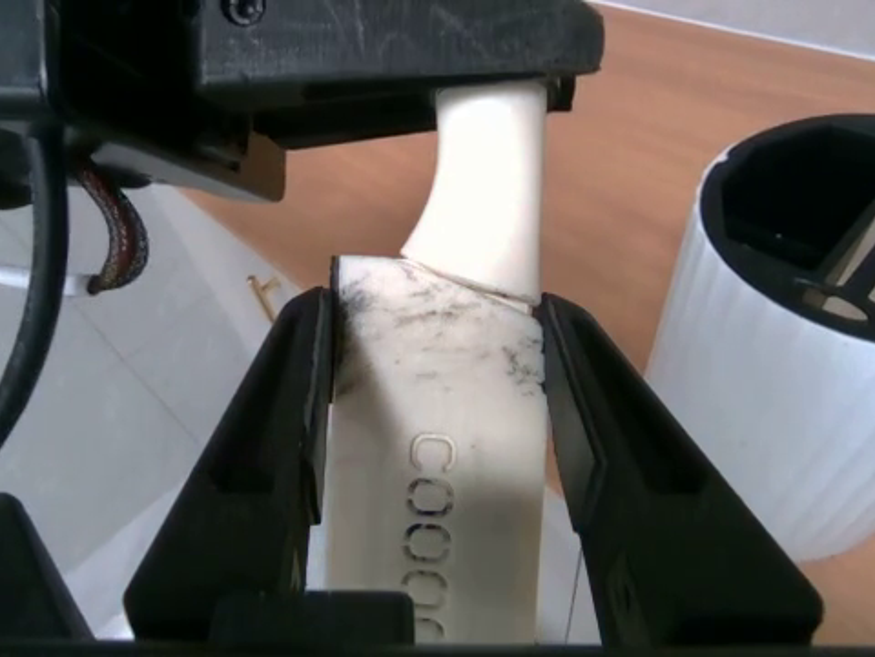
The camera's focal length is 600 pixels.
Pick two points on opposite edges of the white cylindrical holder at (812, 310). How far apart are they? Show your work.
Physical span ≈ 22.4 cm
Opposite edges: (812, 121), (812, 557)
Apparent span = 557 - 121 = 436 px
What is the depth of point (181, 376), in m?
1.211
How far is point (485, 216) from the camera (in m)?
0.123
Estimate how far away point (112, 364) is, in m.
1.100
